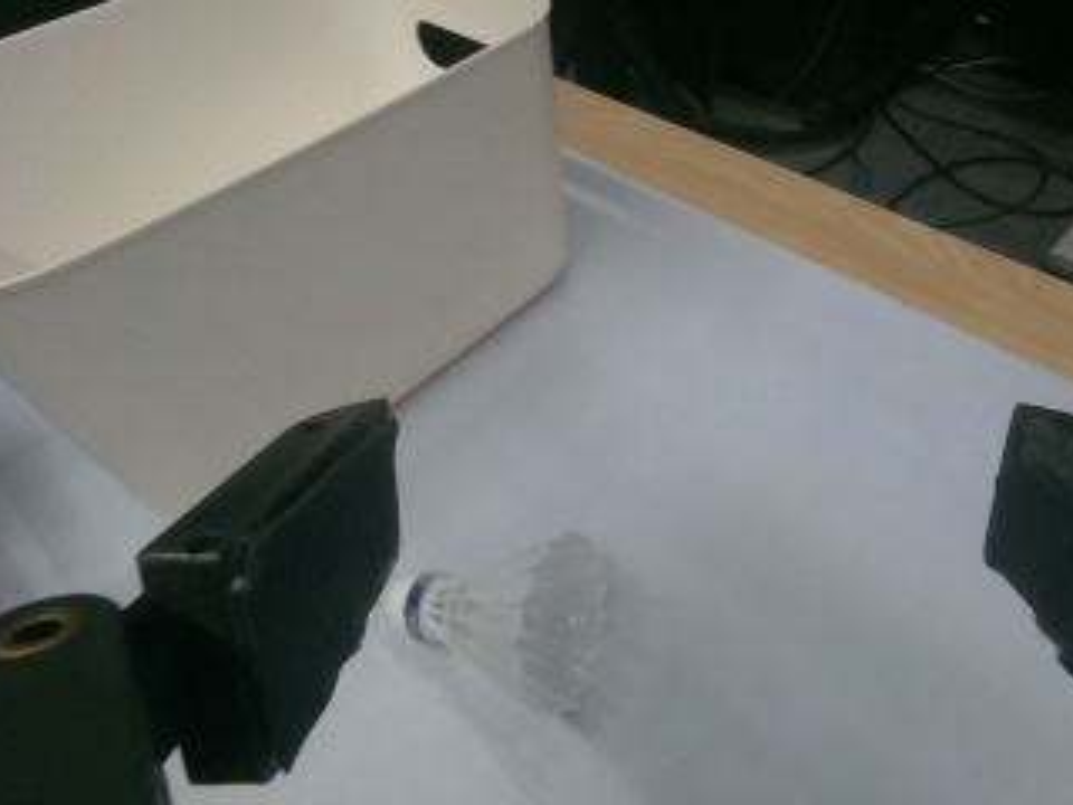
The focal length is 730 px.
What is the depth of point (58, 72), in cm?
32.8
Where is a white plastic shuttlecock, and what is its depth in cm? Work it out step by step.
Location: (518, 615)
Edges: (492, 567), (526, 700)
Apparent size = √((526 - 492)² + (700 - 567)²) = 137 px
Actual size ≈ 4.5 cm
Depth = focal length × actual size / apparent size = 730 × 4.5 / 137 = 24.0 cm
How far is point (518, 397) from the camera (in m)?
0.362
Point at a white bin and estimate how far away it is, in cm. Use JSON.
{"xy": [236, 212], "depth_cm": 23.7}
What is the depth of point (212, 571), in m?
0.061
